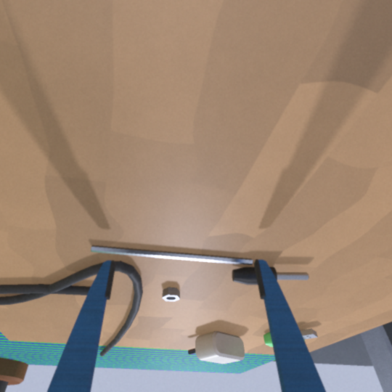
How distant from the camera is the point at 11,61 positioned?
63 millimetres

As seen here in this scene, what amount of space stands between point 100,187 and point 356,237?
115 millimetres

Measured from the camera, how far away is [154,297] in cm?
17.9

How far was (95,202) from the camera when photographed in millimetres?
103

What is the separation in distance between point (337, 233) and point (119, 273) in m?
0.11

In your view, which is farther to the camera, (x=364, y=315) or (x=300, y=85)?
(x=364, y=315)

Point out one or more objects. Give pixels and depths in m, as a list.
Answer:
- nut (171, 294): 0.163 m
- plug (249, 276): 0.141 m

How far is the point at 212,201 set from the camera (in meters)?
0.10

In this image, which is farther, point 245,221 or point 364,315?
point 364,315

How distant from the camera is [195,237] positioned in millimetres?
124

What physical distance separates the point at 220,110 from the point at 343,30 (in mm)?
32

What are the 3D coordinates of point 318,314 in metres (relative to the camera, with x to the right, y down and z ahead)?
(0.092, 0.089, 0.210)

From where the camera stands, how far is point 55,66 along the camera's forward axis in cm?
6.4

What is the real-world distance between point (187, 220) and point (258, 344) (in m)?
0.23

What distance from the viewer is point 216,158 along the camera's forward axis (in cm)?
8.9

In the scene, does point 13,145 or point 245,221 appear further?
point 245,221

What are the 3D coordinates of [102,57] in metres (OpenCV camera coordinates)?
(-0.022, -0.033, 0.063)

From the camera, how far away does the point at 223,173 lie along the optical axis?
0.09 m
